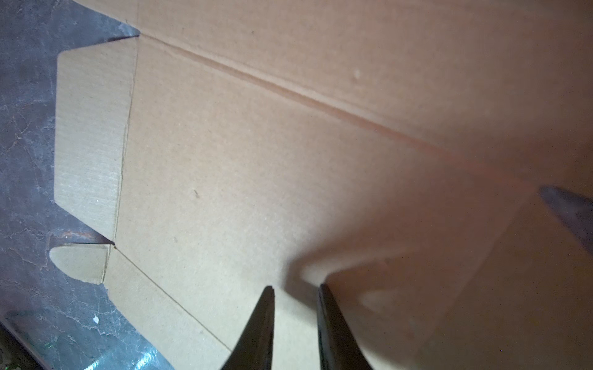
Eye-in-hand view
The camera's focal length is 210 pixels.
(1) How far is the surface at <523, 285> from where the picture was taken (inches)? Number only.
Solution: 2.7
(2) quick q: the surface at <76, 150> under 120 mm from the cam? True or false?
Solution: false
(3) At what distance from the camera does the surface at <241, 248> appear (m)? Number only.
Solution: 0.110
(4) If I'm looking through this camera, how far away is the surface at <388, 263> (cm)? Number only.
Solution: 8.4
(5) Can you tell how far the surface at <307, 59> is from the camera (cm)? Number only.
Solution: 8.3
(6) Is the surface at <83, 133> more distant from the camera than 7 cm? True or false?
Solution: true
